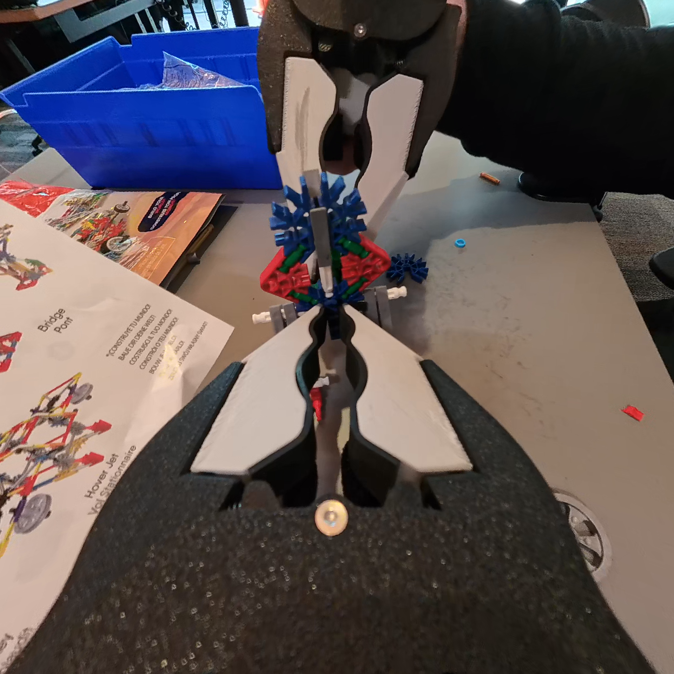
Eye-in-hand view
The loose blue connector at <407, 268> vs the instruction sheet at <91, 347>: is the first one farther from the camera?
Yes
So how far away from us is the grey table at <510, 328> in this picture?
221 mm
What's the distance to the toy model at <324, 255> from the camera position?
116 mm
Give the depth of the dark sleeve at <547, 91> relative to the camera.
212 mm
Which is more close to camera, the blue bin at <146, 120> or the spot at pixel <588, 502>?
The spot at pixel <588, 502>
What's the as-the-crow-flies distance from the loose blue connector at <407, 268> to the toy model at <324, 255>?
156 mm
